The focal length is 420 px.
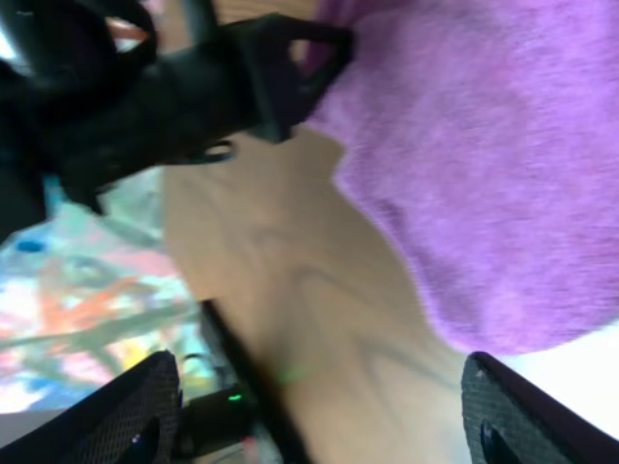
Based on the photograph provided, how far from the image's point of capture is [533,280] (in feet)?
0.657

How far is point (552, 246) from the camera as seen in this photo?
0.624ft

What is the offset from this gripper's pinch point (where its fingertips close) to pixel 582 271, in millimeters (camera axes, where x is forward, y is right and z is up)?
(85, 118, 17)

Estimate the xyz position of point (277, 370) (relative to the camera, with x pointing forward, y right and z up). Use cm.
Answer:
(46.9, -3.5, -15.5)

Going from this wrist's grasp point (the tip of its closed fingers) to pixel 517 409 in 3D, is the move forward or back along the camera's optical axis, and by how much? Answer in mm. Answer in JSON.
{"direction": "back", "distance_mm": 26}

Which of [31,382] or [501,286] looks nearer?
[501,286]

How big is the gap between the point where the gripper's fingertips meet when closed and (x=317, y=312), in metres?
0.288

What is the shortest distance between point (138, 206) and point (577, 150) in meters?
1.159

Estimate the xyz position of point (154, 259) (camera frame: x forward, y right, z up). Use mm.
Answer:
(1264, -466, -83)

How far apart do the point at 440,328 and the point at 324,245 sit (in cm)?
13.5

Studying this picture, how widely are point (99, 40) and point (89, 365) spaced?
1376 mm

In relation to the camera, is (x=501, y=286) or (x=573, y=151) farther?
(x=501, y=286)

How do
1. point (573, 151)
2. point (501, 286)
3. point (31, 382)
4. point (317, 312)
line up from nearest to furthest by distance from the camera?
point (573, 151) → point (501, 286) → point (317, 312) → point (31, 382)

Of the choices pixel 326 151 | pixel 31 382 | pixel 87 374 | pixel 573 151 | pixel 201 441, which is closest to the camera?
pixel 573 151

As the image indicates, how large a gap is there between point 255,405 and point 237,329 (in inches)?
4.71

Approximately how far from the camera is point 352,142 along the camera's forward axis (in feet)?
1.029

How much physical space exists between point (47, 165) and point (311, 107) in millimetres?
151

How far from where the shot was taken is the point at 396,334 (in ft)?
0.954

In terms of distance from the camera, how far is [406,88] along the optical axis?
10.28 inches

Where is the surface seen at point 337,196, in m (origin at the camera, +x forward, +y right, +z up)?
(0.337, 0.023, 0.029)

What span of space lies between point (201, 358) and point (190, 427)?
0.545ft

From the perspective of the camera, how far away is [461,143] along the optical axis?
0.751ft

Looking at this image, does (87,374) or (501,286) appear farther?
(87,374)

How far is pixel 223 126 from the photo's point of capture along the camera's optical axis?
0.241 m

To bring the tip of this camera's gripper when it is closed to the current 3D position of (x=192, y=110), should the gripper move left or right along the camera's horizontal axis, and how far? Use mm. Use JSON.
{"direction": "left", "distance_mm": 64}

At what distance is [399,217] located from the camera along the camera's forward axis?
0.277 metres

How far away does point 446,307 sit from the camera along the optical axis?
0.249 meters
